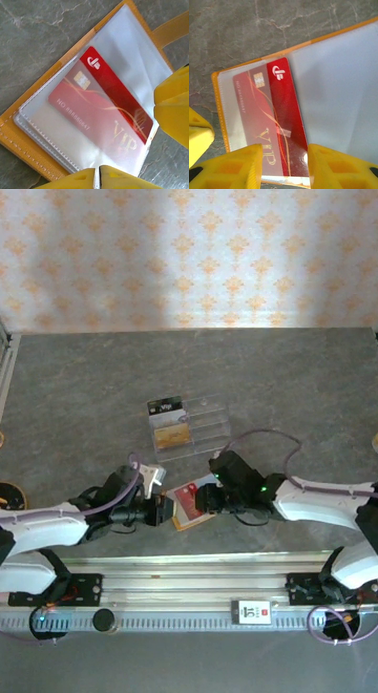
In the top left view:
- In the end effector's frame, what displacement reaches the card holder near x=1, y=131? Measure in cm. Round it. Write numbers in words.
- Left by five centimetres / up by two centimetres / forward by one centimetre
